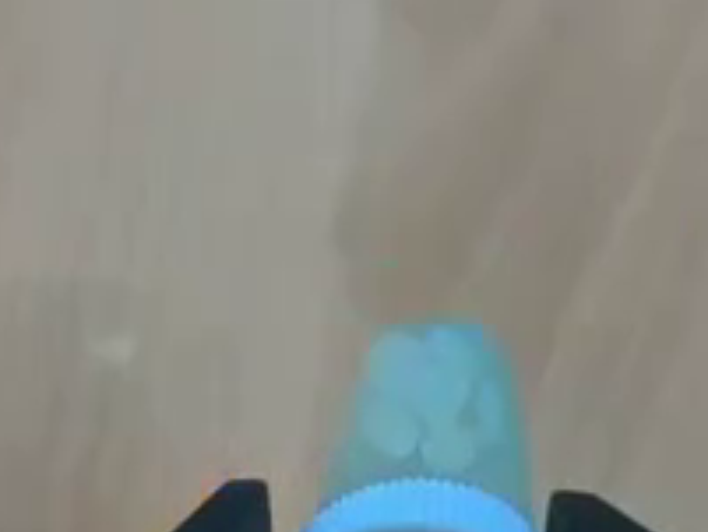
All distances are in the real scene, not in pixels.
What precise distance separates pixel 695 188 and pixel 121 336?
10.2cm

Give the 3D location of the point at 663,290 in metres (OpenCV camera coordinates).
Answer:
(0.050, 0.004, 0.186)

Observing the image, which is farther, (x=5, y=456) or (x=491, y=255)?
(x=5, y=456)

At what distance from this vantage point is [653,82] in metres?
0.183

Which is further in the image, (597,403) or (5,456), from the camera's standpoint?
(5,456)

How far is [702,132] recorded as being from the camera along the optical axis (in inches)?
7.19

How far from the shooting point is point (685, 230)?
0.604 ft

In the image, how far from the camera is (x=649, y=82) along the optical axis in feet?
0.602

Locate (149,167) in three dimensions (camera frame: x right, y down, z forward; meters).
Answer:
(-0.036, -0.017, 0.201)

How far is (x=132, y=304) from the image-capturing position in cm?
20.4

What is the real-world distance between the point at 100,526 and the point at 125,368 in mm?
31

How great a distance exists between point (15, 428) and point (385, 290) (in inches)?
2.97

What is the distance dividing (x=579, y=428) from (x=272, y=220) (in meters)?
0.063

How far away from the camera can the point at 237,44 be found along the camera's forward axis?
0.196m

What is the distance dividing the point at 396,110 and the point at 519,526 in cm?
11.0

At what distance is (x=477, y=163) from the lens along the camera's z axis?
0.190 m

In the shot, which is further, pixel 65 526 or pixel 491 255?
pixel 65 526

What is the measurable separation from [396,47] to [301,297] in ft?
0.147

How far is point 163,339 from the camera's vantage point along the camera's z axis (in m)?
0.204

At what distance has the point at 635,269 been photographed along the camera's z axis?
7.33 inches

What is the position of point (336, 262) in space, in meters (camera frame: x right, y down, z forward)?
(-0.003, 0.000, 0.196)
